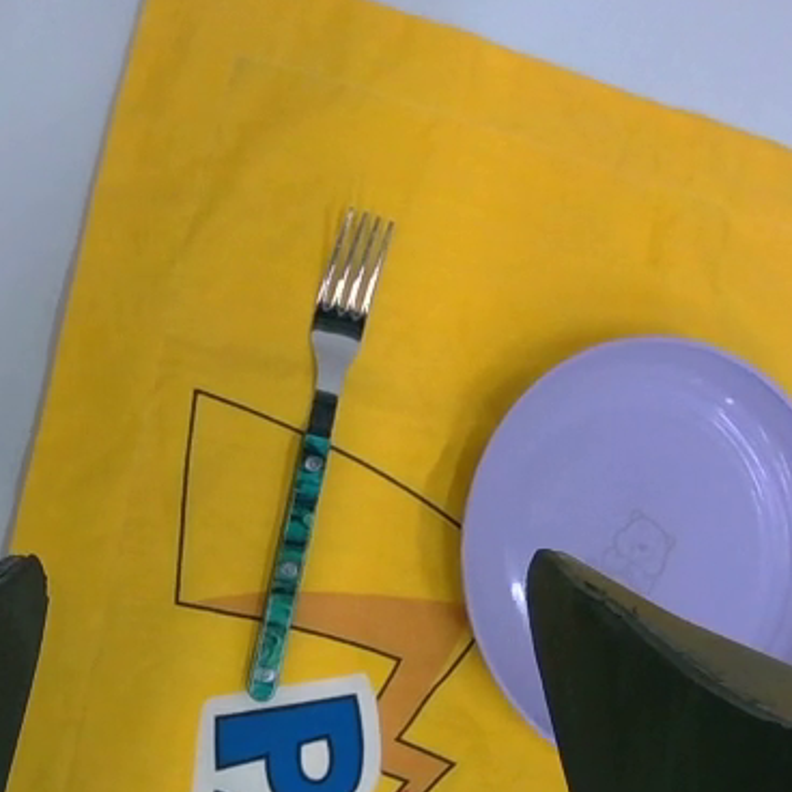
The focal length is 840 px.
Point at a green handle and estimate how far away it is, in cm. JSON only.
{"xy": [289, 569], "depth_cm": 35.7}
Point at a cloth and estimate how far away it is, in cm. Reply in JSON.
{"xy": [571, 214], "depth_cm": 39.9}
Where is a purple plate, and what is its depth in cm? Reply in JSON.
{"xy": [651, 461], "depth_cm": 39.8}
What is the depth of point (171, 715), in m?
0.35
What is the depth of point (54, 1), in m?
0.35
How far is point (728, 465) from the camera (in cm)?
40.5
